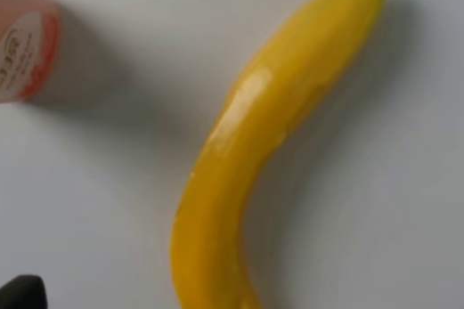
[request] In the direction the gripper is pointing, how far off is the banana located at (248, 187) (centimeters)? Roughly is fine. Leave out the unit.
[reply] 13
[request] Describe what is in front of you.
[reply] A shiny, curved yellow banana lies on a plain pale grey surface. Part of a reddish object with a white label shows at the upper left, and a dark tip that looks like my gripper pokes in at the lower left.
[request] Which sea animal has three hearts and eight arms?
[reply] An octopus
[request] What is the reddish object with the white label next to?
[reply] The yellow banana
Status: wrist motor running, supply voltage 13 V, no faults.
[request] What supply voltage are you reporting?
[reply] My supply voltage is 13 V.
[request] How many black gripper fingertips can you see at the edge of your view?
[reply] I can see one black fingertip.
